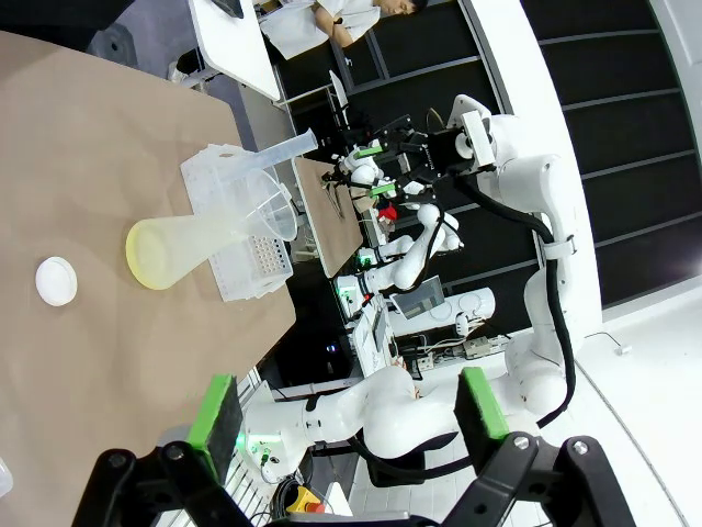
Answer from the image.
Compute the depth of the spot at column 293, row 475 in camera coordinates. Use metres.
0.953 m or so.
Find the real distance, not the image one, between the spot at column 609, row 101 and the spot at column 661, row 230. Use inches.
roughly 66.8 in
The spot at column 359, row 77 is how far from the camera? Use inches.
171.9 in, roughly.
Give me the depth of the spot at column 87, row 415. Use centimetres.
Maybe 34.9 cm.
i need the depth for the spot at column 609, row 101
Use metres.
It's roughly 3.625 m from the lens.
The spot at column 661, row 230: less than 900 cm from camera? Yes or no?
Yes
